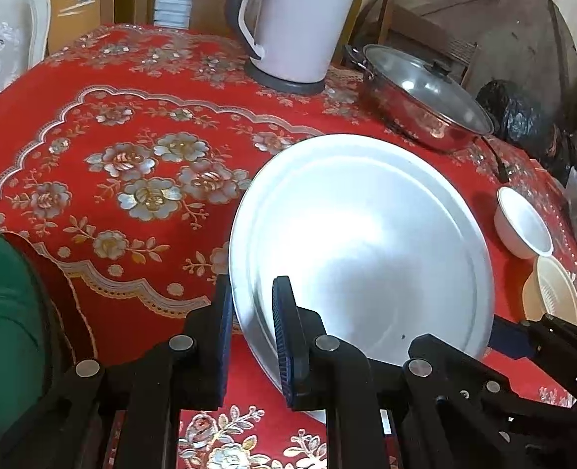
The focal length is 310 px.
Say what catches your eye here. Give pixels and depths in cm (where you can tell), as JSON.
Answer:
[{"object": "pale electric kettle", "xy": [299, 7], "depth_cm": 32.8}, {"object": "lidded steel pot", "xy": [423, 101]}]

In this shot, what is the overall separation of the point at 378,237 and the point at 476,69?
110.4 centimetres

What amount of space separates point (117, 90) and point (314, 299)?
0.38 metres

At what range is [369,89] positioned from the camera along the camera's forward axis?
1.473 feet

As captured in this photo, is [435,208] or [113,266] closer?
[435,208]

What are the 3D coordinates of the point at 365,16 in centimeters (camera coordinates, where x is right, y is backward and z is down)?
(28.9, -83.0, -73.2)

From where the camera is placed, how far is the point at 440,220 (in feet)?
0.58

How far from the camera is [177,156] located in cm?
29.4

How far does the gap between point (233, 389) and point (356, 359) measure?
14.5 cm

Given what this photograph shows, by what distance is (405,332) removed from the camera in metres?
0.17

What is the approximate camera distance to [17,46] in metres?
0.39

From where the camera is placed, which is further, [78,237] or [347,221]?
[78,237]

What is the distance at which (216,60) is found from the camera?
0.45m

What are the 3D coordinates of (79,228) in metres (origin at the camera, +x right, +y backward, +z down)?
(-0.177, -0.218, -0.003)

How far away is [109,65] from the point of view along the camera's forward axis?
0.37 metres

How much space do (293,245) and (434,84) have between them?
0.54m

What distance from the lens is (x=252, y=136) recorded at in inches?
13.63

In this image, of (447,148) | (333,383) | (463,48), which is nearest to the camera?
(333,383)
